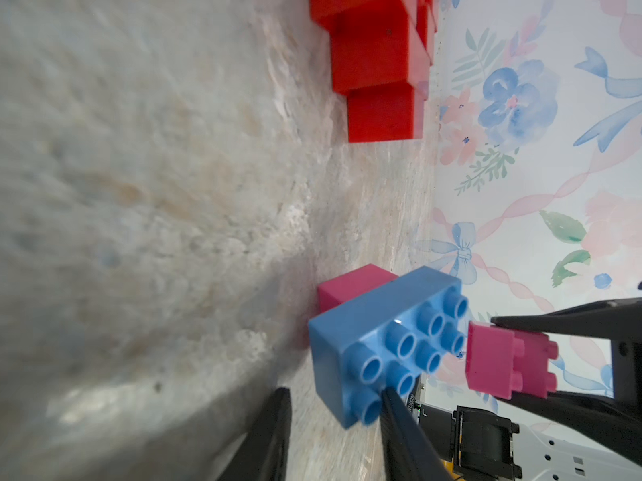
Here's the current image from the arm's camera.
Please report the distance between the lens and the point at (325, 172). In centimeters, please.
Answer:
roughly 11.1 cm
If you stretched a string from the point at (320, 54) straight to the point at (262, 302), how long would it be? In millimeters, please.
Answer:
roughly 86 mm
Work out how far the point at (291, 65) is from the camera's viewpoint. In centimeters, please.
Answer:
roughly 8.6 cm
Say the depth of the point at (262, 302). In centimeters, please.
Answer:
roughly 8.2 cm
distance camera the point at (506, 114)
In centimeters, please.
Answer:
roughly 52.2 cm
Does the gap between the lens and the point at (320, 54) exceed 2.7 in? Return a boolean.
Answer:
true
